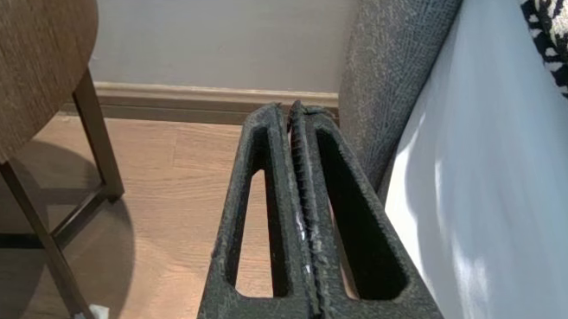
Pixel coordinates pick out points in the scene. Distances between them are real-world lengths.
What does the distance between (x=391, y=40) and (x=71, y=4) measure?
24.6 cm

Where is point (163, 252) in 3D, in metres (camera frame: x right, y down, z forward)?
(-0.176, 0.135, 0.799)

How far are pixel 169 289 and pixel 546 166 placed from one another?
60.2 centimetres

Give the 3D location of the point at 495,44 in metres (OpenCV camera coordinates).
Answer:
(0.111, -0.061, 0.307)

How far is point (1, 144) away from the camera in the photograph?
0.367 metres

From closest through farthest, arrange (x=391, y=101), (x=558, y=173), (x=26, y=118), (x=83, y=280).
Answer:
(x=558, y=173) → (x=26, y=118) → (x=391, y=101) → (x=83, y=280)

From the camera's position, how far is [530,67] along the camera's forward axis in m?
0.273

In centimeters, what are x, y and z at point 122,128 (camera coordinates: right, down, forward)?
(-28.0, -5.4, 93.6)

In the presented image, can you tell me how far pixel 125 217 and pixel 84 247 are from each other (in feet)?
0.247

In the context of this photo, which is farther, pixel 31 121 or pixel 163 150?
pixel 163 150

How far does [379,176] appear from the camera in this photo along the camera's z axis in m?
0.588

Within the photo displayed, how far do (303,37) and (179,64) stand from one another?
0.202 metres

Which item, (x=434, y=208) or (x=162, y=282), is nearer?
(x=434, y=208)

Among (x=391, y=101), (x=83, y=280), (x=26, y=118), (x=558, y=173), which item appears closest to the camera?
(x=558, y=173)

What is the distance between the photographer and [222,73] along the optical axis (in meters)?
0.864

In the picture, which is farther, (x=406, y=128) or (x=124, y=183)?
(x=124, y=183)

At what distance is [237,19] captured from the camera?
2.530ft

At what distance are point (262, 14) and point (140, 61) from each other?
0.738 ft

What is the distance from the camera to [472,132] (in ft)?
1.102

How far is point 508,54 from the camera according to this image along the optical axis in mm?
291

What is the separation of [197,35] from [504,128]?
0.582 meters

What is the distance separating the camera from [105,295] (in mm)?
755

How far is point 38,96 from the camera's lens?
1.237 ft
